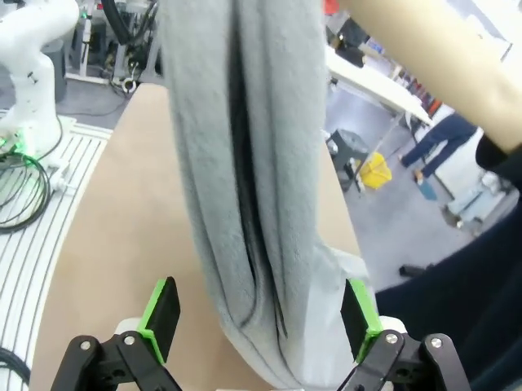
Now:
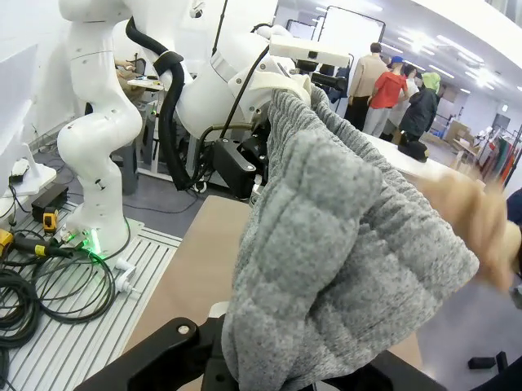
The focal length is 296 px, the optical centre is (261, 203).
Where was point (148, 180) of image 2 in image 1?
[77, 85]
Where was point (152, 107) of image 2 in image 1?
[82, 10]
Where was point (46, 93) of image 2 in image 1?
out of view
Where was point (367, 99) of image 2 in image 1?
hidden
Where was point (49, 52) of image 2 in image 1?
out of view
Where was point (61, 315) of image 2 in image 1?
[0, 225]
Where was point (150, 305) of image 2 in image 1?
[87, 194]
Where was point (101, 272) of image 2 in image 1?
[35, 173]
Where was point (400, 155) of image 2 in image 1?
[336, 58]
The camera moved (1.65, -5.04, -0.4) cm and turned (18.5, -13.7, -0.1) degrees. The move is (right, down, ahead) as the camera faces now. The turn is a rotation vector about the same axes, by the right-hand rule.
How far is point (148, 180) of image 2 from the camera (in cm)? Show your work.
Match in image 1: (77, 85)
Lens distortion: too large to triangulate
Estimated depth ≈ 246.4 cm
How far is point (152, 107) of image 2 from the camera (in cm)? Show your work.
Match in image 1: (82, 10)
Lens distortion: too large to triangulate
Estimated depth ≈ 253.2 cm
